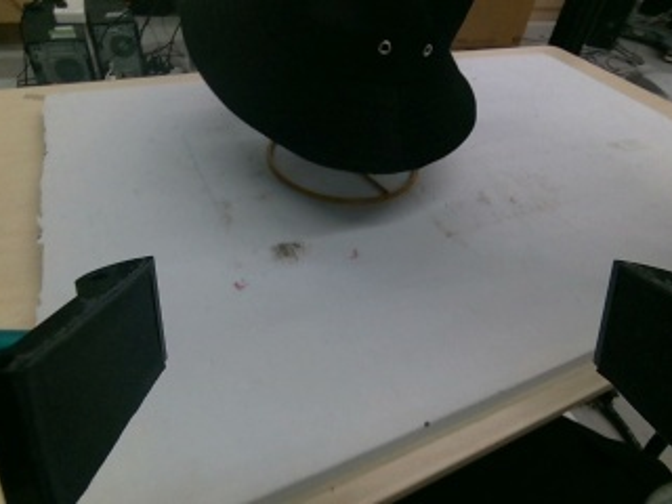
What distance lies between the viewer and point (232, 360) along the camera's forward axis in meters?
0.30

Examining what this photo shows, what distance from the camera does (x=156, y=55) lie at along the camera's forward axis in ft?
6.84

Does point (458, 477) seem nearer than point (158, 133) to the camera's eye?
Yes

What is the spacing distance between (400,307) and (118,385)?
0.28 m

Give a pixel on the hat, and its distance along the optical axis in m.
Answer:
(330, 72), 0.330 m

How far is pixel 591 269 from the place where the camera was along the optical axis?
39.5 cm

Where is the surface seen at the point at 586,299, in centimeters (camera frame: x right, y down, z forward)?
(20.4, 3.8, 36.9)

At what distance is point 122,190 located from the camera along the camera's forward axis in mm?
414

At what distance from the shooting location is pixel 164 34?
247.6cm

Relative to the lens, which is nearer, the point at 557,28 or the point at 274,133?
the point at 274,133

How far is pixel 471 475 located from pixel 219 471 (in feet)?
0.53

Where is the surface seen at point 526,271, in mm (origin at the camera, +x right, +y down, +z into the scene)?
(161, 17, 385)

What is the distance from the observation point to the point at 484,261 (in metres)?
0.39

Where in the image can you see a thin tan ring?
(341, 190)

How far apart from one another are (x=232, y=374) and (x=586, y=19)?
171.4 cm

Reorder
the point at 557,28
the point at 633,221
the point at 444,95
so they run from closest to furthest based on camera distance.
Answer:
the point at 444,95 → the point at 633,221 → the point at 557,28

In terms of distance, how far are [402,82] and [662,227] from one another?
0.32m

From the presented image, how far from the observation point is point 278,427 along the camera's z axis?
268 mm

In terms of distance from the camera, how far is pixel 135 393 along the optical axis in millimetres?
78
